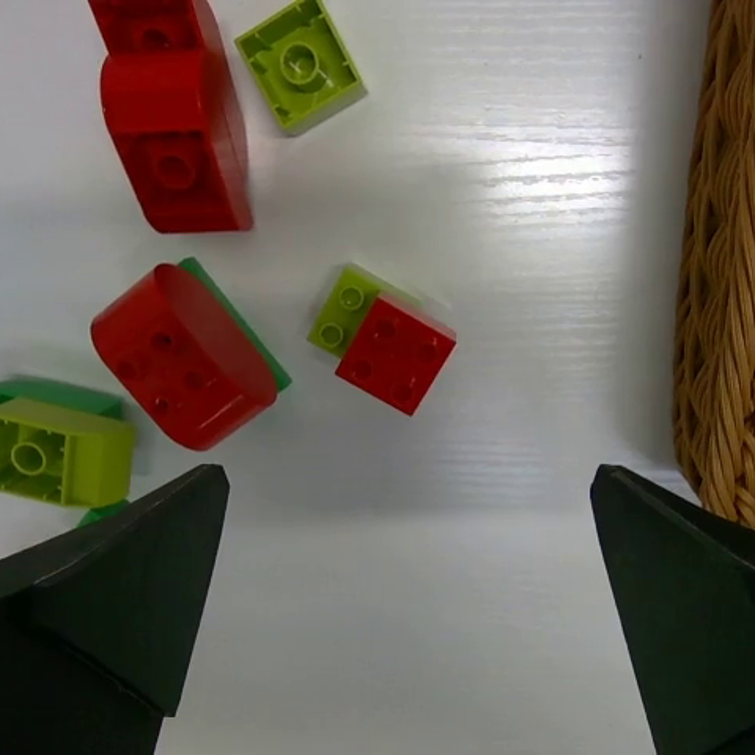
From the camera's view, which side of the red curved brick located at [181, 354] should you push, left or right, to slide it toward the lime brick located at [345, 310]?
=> Left
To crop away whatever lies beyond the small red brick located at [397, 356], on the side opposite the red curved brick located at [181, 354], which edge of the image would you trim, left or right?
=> Right
